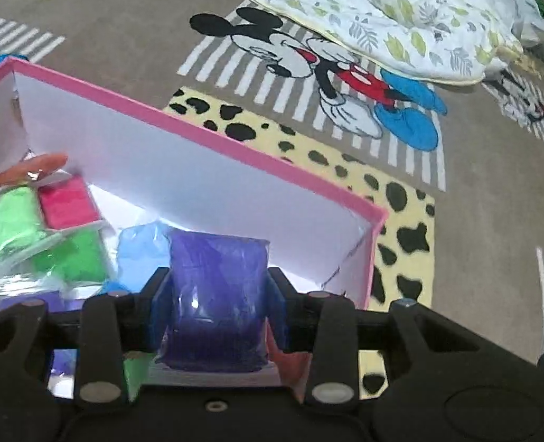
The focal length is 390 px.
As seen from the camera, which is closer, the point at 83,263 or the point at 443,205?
the point at 83,263

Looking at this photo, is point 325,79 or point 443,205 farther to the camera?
point 325,79

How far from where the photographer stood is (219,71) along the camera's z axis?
1.420 ft

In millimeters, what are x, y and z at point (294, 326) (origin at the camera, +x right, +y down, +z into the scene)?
(6, 26, 94)

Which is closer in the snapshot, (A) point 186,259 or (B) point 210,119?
(A) point 186,259

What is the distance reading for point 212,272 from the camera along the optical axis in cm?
12.3

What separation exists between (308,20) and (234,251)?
53.7 cm

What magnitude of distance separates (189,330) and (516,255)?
434 mm

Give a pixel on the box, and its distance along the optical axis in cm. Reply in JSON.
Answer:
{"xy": [130, 134], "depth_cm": 24.0}

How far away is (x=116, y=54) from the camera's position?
1.343 feet

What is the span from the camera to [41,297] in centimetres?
21.0

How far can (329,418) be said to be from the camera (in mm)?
56

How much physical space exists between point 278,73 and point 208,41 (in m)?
0.10

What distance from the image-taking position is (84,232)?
25.3 centimetres

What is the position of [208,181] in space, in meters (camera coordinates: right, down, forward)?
(-0.041, -0.026, 0.252)

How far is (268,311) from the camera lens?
0.12 meters

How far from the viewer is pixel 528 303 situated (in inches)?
14.66

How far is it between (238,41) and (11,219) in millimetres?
379
